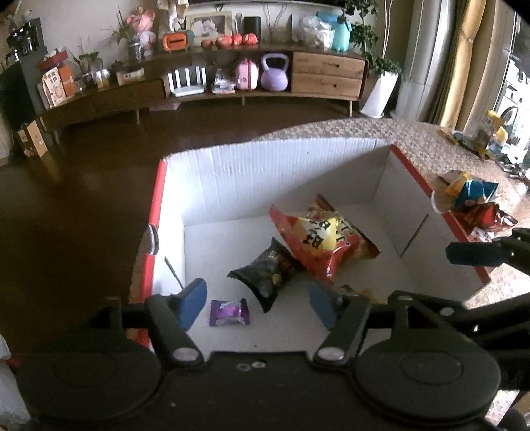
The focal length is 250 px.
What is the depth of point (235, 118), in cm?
153.4
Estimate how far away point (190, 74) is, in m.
1.45
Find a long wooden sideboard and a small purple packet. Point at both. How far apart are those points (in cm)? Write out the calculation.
Long wooden sideboard: at (323, 83), depth ~ 142.1 cm
Small purple packet: at (229, 312), depth ~ 23.4 cm
Difference across the image ~ 113.2 cm
Depth difference = 142.1 - 23.4 = 118.7 cm
Distance = sqrt(difference across the image**2 + depth difference**2) = sqrt(113.2**2 + 118.7**2) = 164.0 cm
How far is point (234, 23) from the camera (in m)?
1.30
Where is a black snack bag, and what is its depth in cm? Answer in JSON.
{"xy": [268, 274], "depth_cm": 24.4}
